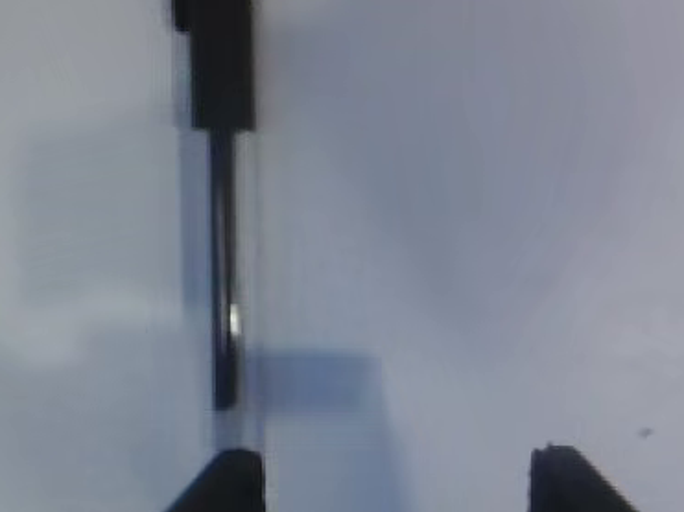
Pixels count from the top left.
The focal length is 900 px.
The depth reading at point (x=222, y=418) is 15.6 cm.
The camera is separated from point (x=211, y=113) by 15.1 cm.
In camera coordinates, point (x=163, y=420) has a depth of 15.5 cm.
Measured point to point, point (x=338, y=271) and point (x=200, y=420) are 3.5 cm apart.
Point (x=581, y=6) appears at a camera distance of 16.0 cm.
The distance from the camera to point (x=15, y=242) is 15.3 cm.
